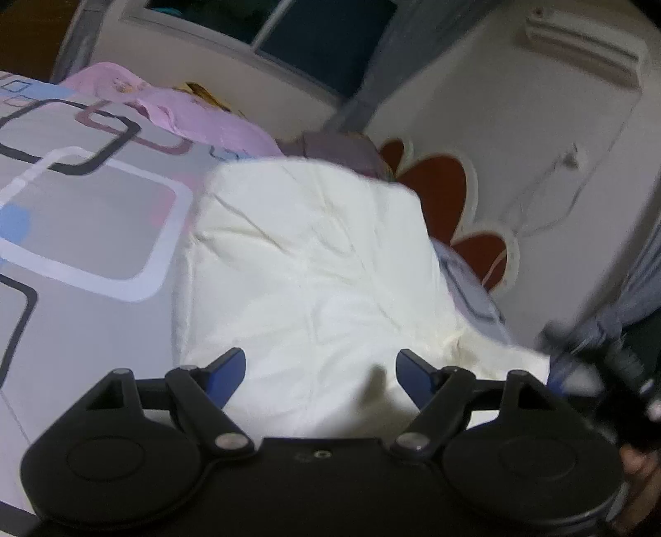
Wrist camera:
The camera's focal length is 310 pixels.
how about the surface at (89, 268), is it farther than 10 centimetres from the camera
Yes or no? Yes
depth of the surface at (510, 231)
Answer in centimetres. 119.2
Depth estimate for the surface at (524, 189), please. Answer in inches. 46.8
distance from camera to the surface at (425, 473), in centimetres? 5.2
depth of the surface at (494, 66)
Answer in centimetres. 138.5
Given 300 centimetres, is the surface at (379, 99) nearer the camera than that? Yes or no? Yes
